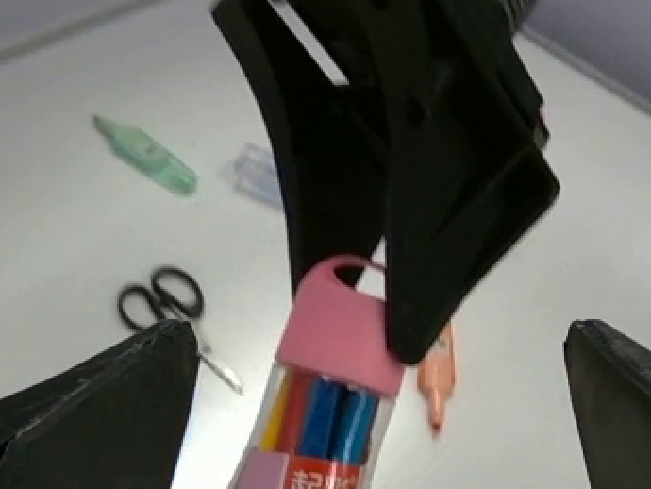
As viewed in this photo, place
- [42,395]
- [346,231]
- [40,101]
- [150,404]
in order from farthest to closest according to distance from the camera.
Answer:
[40,101]
[346,231]
[150,404]
[42,395]

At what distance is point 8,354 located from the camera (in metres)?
0.514

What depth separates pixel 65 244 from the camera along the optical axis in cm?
57.6

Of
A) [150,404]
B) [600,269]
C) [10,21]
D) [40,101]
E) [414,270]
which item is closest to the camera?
[150,404]

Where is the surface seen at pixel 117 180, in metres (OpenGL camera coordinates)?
(-0.167, 0.052, -0.623)

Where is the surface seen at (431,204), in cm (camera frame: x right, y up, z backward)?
(3.2, 1.2, -21.7)

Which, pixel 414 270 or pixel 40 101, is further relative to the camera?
pixel 40 101

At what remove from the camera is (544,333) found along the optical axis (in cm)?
57.7

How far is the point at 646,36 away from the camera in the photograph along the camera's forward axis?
31.36 inches

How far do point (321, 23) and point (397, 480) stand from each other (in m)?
0.335

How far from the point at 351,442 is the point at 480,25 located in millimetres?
126

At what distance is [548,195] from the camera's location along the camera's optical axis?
0.772 feet

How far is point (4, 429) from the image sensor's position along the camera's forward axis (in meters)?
0.093

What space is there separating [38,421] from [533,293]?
1.797 ft

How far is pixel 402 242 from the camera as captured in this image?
0.218m

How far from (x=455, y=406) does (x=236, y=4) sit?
36.5cm

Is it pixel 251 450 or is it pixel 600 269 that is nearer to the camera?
pixel 251 450

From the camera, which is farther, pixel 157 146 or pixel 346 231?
pixel 157 146

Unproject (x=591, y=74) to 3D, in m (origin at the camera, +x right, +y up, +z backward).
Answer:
(0.303, 0.193, -0.813)

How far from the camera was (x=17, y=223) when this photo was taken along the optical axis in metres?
0.584

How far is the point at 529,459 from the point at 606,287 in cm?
18.7

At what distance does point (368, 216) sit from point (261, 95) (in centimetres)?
5.8

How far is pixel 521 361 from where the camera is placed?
557 millimetres
